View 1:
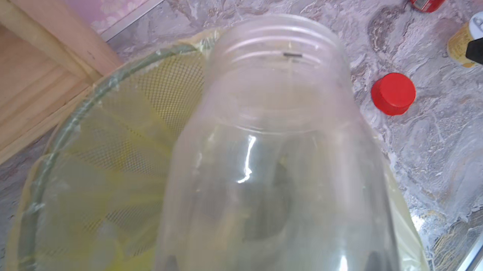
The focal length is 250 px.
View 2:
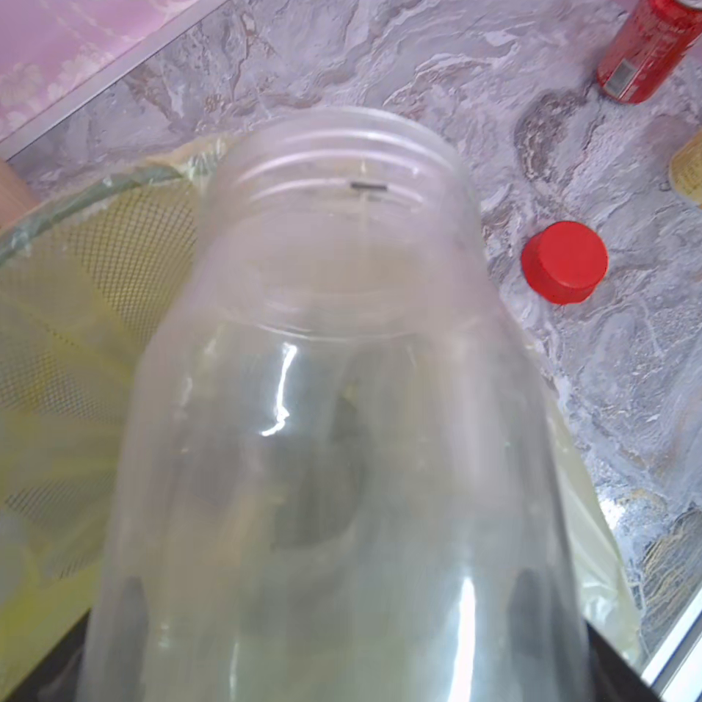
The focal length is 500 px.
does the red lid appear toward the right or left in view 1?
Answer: right
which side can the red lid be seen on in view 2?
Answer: right
